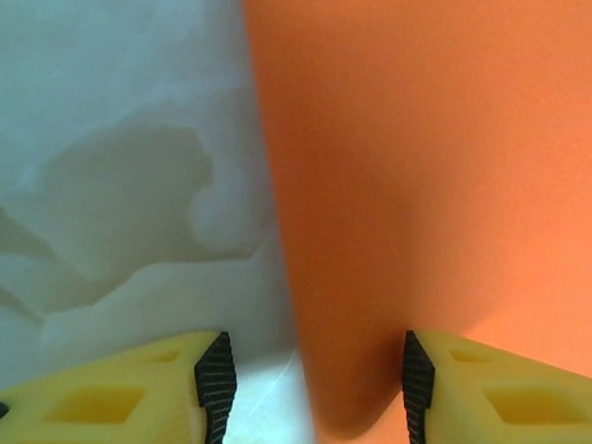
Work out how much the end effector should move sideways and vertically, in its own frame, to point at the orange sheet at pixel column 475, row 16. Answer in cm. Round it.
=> Go 3 cm to the right and 6 cm up.
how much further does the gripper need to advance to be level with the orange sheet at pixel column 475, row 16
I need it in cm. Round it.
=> Something like 2 cm.
